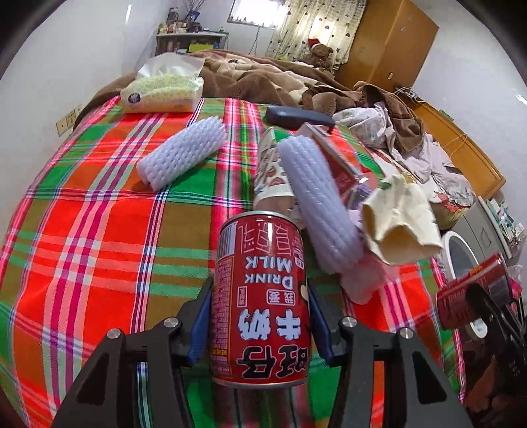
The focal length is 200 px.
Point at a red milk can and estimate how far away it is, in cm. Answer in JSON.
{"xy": [260, 300], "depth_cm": 8.1}
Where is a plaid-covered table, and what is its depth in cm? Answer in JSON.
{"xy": [99, 230], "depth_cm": 13.2}
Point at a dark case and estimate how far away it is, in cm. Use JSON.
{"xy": [298, 115], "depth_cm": 31.5}
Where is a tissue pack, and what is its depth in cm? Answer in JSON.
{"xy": [161, 94], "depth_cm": 24.1}
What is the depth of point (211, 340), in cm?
8.3
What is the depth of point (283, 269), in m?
0.090
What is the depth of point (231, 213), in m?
0.178
